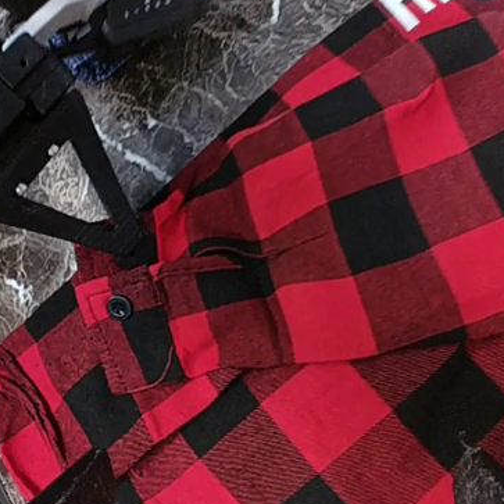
how far ahead along the gripper direction is the black button at (118, 307)
Answer: 0.119m.
side-to-side offset of the black button at (118, 307) from fingertips
Answer: Left: 0.080m.
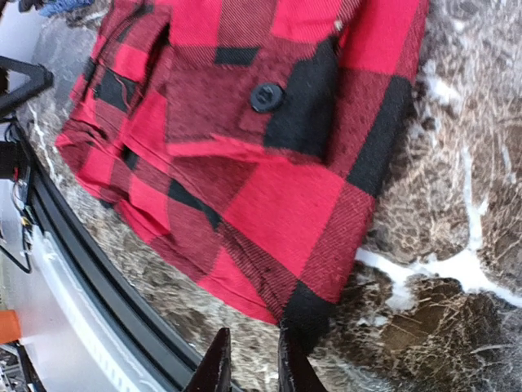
how far ahead along the gripper direction is the checked cloth at (254, 200)
Answer: 0.035m.
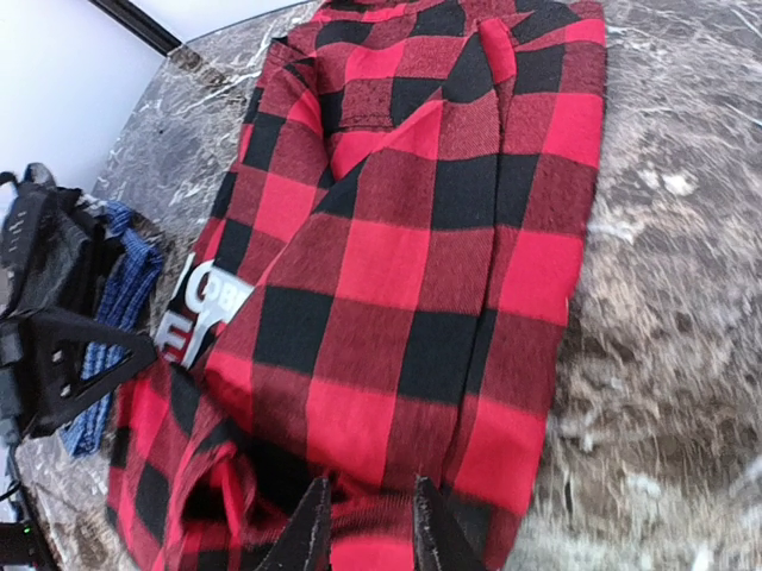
how far ahead along the gripper direction is the checked cloth at (393, 238)
Answer: 0.119m.
